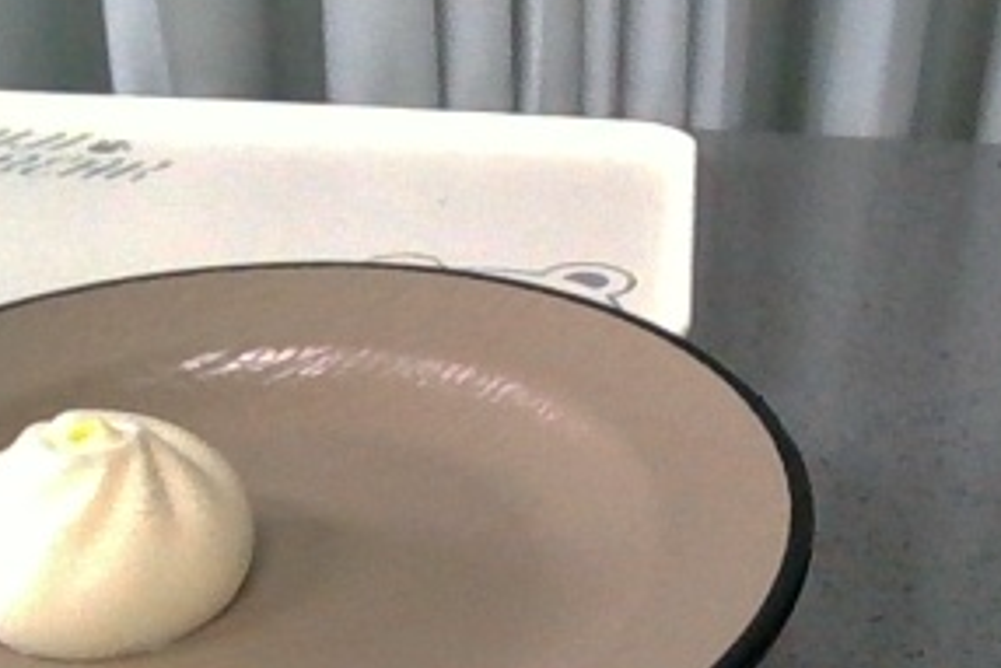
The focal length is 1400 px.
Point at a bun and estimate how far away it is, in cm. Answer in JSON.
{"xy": [96, 536], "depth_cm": 25.3}
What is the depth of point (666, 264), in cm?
51.8
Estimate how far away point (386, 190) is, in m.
0.597
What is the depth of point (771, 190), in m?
0.619
